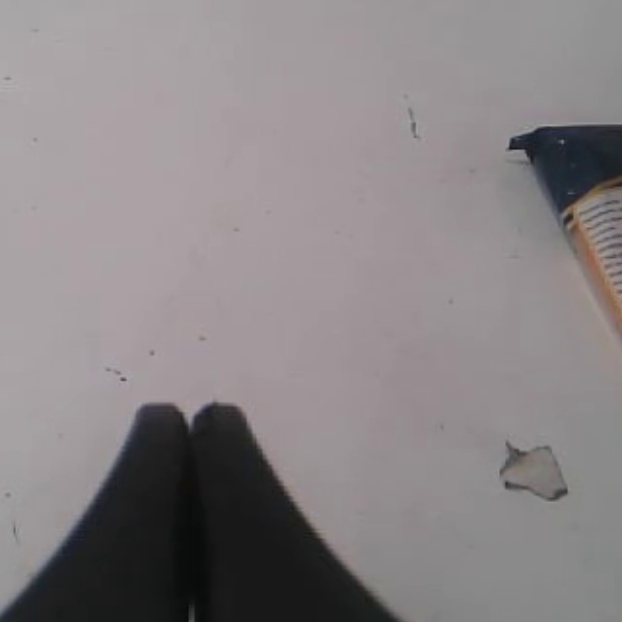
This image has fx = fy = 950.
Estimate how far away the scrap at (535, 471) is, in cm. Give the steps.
Physical size ≈ 2.0 cm
Endpoints: (500, 468), (562, 474)
Apparent size = √((562 − 500)² + (474 − 468)²) = 62 px
Depth = focal length × physical size ÷ apparent size = 950 × 2.0 ÷ 62 = 30.6 cm
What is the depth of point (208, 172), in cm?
43.6
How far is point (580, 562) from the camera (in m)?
0.284
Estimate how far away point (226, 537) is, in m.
0.085
